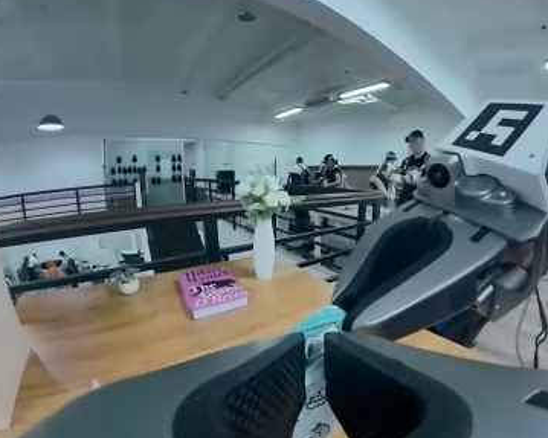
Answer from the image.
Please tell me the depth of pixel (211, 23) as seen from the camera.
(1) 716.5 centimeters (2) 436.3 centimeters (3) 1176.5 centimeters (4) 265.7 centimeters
4
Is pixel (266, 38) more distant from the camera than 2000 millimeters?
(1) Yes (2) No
1
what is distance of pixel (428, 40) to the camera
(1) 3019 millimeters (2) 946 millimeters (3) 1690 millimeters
3
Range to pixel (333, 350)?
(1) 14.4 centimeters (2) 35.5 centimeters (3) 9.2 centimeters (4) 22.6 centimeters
3
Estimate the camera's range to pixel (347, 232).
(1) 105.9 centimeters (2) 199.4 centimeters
2
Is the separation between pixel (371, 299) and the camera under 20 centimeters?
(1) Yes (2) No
1
